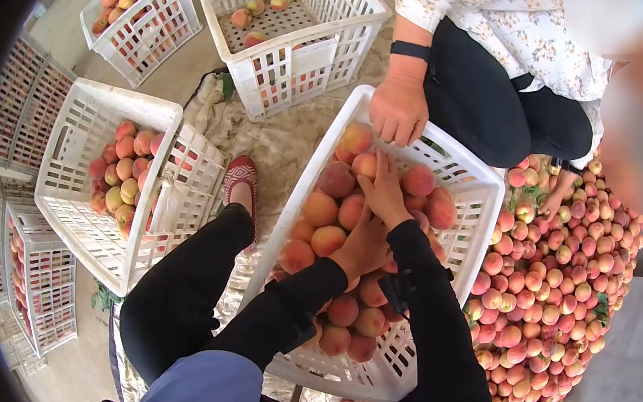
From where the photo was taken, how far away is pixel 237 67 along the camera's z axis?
383mm

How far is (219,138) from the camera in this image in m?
0.62

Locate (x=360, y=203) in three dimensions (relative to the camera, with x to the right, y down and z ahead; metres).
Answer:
(0.074, 0.004, 0.470)

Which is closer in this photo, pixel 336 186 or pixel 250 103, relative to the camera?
pixel 336 186

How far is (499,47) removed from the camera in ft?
0.99

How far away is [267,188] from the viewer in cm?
65.8

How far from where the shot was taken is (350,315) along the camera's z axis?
0.46 meters

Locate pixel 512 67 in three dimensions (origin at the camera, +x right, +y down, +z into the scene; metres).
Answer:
(0.363, -0.272, 0.319)

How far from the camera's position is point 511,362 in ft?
1.67

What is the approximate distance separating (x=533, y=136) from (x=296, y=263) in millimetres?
557

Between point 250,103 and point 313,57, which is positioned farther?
point 250,103

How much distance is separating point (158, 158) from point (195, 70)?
53.1 cm

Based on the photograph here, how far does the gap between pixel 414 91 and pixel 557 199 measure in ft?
2.15

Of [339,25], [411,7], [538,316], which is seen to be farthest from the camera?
[538,316]

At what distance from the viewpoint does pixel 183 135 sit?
37.7 cm

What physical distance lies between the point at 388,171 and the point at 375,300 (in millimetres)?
261

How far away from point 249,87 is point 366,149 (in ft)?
0.92

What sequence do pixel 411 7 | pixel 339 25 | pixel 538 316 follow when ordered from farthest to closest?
pixel 538 316 > pixel 339 25 > pixel 411 7

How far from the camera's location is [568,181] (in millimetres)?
453

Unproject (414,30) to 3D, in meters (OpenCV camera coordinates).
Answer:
(0.137, -0.271, 0.298)

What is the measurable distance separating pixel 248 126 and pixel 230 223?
1.021 ft

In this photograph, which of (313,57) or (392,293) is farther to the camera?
(313,57)

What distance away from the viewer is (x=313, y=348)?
446 mm
